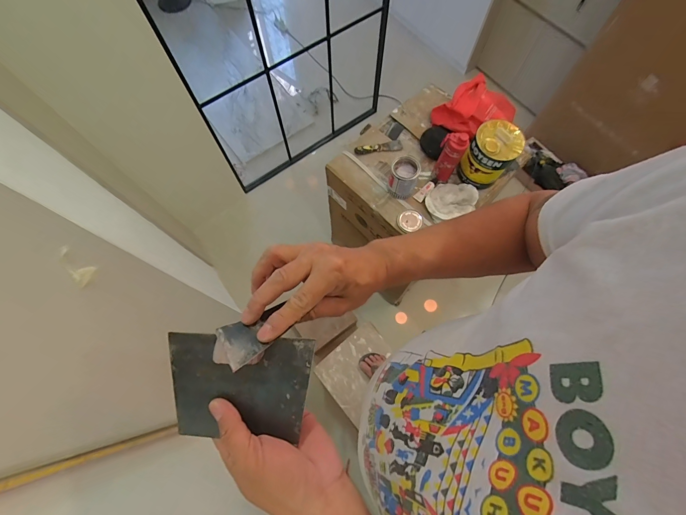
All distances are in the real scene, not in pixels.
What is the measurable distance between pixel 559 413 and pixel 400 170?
39.43 inches

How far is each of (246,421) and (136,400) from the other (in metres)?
0.336

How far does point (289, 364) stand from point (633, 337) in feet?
0.798

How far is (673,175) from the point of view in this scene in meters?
0.198

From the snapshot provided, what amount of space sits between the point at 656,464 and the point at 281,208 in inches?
83.09

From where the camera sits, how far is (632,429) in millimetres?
158

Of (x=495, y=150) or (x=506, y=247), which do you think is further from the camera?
(x=495, y=150)

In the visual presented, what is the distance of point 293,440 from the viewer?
282 millimetres

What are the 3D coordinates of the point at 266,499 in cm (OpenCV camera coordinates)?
(-6.2, 19.7, 25.8)

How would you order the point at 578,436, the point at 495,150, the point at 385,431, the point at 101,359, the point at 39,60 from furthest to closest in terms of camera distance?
1. the point at 39,60
2. the point at 495,150
3. the point at 101,359
4. the point at 385,431
5. the point at 578,436

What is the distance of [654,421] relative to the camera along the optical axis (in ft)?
0.500

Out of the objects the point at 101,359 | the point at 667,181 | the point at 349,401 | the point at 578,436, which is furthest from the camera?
the point at 349,401

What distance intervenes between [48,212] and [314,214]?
157.8 centimetres

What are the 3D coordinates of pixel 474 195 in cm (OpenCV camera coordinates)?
(46.8, -22.0, 113.4)

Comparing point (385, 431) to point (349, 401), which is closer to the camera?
point (385, 431)

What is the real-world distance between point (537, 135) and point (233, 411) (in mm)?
2245

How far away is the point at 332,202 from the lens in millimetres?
1432

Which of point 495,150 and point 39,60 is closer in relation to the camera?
point 495,150

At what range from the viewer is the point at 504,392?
9.21 inches

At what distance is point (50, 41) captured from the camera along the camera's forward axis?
147.1 centimetres

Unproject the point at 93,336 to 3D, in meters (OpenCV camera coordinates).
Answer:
(-0.411, 0.130, 0.523)

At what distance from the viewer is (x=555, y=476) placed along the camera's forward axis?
0.180 metres

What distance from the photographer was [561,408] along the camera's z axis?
191mm
